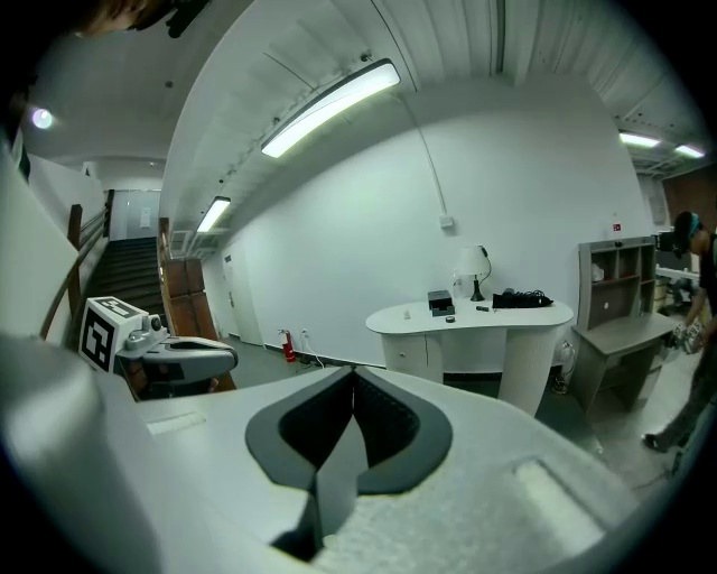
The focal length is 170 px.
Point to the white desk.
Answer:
(527, 317)

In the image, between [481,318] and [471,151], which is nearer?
[481,318]

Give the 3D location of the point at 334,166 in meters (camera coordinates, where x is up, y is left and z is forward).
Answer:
(1.180, 0.221, 1.505)

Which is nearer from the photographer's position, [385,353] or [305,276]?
[385,353]

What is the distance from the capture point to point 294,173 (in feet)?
5.869

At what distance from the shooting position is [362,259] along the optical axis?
152.9 centimetres

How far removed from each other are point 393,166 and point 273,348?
10.073ft

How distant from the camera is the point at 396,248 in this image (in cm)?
135.6

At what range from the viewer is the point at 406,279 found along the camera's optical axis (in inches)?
53.50

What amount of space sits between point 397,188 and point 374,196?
20.5 centimetres

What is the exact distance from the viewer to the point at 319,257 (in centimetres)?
177.6

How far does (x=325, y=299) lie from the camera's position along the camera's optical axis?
183.9 centimetres

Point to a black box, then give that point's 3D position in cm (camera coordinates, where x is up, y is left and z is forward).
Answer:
[439, 301], at (-11.3, -53.7, 102.3)

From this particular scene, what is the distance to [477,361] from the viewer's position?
1153 mm

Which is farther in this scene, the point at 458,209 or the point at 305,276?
the point at 305,276

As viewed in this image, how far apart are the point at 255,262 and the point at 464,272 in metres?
2.761

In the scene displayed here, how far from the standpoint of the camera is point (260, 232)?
2299mm

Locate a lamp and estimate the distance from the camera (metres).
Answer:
(476,268), 0.911 metres

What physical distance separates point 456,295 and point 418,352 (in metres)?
0.552

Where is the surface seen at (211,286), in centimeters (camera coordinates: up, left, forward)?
(-8.6, 414.4, 397.4)
